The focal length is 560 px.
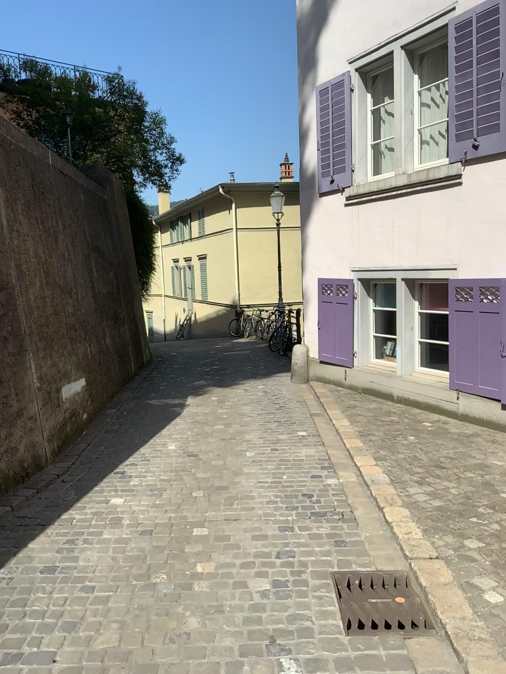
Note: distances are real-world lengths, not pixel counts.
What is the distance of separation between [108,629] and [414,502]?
6.51ft

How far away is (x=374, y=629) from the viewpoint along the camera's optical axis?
231cm

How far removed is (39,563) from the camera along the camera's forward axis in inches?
116

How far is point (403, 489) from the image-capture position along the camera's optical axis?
3715mm

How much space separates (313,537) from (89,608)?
4.14 ft

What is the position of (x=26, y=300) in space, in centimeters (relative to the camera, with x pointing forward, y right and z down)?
(449, -181, -28)

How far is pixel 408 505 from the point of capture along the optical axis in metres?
3.46

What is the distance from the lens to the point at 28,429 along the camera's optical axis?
13.8ft

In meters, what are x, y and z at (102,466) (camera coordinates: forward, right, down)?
(4.57, -1.22, 1.06)

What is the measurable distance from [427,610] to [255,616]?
0.73 meters

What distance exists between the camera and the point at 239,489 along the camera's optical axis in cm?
394

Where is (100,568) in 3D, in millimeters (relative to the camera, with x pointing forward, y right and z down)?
(2857, -779, 1184)

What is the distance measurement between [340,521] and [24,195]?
3.68 m

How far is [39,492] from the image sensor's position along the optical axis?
13.0 ft

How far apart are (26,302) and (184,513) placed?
2.16 m

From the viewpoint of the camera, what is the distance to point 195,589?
8.60ft

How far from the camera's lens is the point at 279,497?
3766mm
